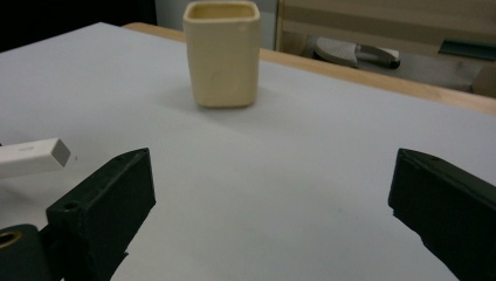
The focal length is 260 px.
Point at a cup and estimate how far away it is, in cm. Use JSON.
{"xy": [222, 55], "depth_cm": 27.3}
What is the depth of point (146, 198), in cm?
8.5
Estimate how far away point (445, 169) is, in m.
0.075
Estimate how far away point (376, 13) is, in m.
1.199
